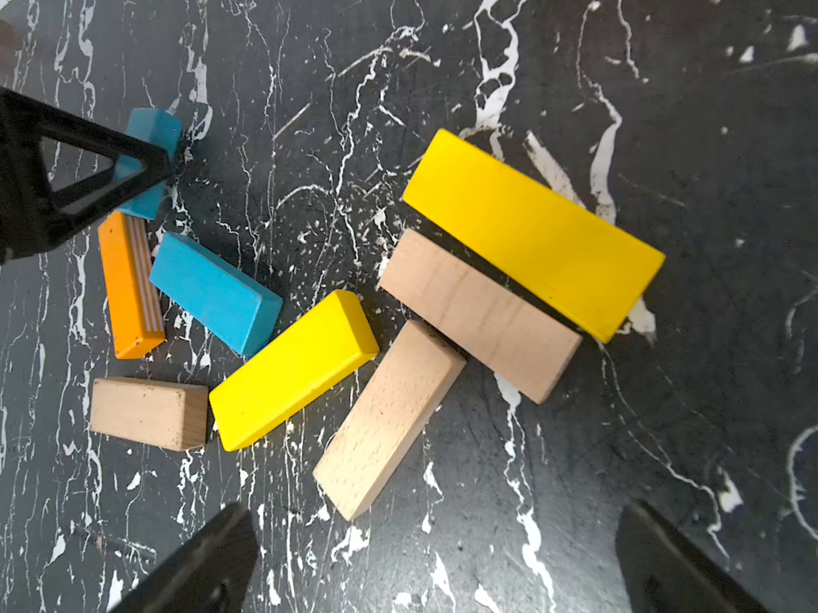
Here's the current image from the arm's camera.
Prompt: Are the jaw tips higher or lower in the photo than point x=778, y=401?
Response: Lower.

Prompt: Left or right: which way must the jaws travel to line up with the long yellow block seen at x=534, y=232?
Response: right

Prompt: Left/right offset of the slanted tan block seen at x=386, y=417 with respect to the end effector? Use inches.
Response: left: 0.8

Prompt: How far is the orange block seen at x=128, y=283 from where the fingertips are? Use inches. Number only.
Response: 9.6

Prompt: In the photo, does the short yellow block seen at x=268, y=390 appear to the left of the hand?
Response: Yes.

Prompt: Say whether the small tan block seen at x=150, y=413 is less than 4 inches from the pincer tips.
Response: No.

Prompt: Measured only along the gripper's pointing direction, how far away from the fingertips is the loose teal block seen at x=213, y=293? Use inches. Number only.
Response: 4.7

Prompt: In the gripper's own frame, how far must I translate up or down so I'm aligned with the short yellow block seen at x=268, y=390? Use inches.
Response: down: 1.1

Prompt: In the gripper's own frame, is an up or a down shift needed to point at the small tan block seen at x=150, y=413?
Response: down

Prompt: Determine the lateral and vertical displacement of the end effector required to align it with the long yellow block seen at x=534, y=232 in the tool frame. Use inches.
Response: right: 1.2, then up: 1.8

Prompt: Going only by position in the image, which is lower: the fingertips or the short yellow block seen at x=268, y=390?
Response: The fingertips.

